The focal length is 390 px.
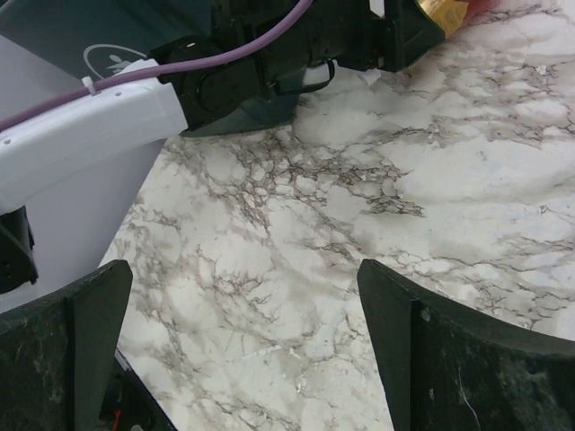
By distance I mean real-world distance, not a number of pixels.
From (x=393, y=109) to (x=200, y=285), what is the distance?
0.359m

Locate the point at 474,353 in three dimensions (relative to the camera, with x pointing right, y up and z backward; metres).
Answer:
(0.034, -0.025, -0.072)

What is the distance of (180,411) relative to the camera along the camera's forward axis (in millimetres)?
506

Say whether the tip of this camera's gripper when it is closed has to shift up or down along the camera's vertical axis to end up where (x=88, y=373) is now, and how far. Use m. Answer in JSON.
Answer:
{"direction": "down", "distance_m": 0.027}

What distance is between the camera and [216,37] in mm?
351

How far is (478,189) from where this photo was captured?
15.77 inches

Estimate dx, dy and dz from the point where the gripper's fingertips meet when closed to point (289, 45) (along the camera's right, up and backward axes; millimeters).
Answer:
(19, 172, -202)

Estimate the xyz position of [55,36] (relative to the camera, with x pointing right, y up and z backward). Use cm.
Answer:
(-28.3, 21.8, -45.1)

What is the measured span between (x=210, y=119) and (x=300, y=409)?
315 mm

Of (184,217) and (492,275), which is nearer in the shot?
(492,275)

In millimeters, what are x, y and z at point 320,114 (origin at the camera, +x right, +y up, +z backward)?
(46, 144, -561)

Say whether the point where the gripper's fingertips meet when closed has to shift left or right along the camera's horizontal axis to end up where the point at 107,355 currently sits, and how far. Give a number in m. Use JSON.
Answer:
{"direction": "left", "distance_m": 0.041}

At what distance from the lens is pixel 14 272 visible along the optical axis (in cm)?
32.2

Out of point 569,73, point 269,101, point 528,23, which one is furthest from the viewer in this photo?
point 269,101

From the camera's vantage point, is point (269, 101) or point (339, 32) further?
point (269, 101)

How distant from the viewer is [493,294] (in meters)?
0.358

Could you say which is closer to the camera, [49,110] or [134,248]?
[49,110]

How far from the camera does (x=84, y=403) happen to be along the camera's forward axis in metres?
0.105

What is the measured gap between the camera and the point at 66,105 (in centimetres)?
30.3

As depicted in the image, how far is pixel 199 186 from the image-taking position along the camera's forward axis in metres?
0.660

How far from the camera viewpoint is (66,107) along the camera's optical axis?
0.301 m

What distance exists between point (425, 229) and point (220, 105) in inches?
9.56

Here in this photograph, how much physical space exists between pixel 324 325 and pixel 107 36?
412mm

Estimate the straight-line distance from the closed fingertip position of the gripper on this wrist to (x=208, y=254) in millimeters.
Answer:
450

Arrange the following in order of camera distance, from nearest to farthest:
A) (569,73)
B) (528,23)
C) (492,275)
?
(492,275), (569,73), (528,23)

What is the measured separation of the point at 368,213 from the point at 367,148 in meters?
0.088

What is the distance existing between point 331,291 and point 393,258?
0.080 metres
